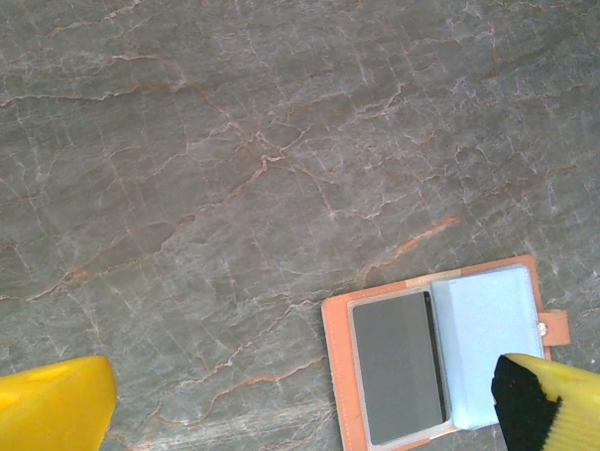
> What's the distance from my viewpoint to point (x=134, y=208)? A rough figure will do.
220 millimetres.
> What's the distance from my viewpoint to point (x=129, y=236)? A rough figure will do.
219 millimetres.
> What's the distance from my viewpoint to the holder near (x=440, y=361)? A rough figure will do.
248 millimetres.
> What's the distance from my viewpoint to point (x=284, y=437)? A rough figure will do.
231 millimetres.
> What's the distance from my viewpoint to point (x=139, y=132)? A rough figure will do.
224 millimetres.
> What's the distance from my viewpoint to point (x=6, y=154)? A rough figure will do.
207 millimetres.
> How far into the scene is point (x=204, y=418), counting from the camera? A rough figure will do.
221 millimetres.
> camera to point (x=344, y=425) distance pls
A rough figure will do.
232 millimetres.
